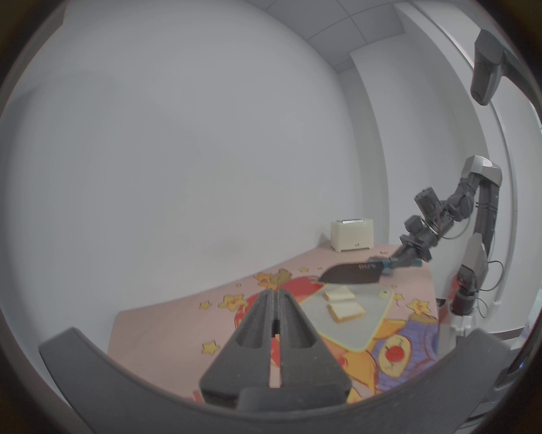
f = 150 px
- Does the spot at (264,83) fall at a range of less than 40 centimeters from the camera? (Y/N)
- N
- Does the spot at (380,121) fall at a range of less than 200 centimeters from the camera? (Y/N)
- Y
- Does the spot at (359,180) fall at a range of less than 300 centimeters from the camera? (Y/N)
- Y
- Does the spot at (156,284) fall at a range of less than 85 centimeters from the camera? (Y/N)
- Y
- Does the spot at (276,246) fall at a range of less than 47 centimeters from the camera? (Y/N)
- N
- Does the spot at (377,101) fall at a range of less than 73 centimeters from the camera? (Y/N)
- N
